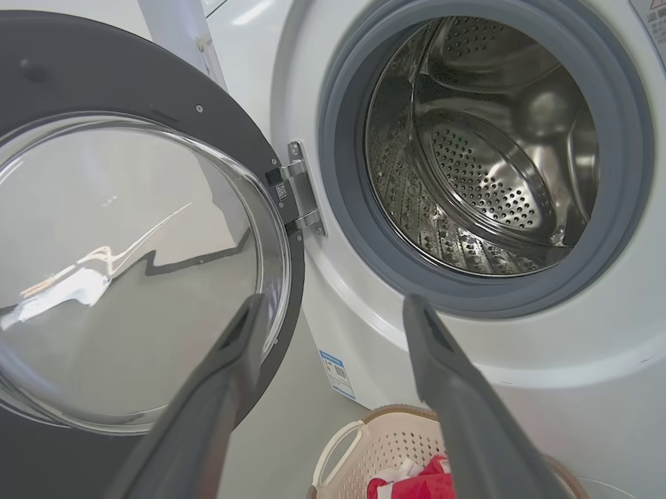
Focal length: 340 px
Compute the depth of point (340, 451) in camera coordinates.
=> 42.6 cm
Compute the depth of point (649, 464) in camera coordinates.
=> 28.6 cm
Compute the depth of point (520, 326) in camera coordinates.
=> 34.0 cm
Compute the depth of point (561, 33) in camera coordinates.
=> 21.5 cm
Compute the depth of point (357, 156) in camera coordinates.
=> 44.2 cm
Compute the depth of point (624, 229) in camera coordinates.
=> 24.1 cm
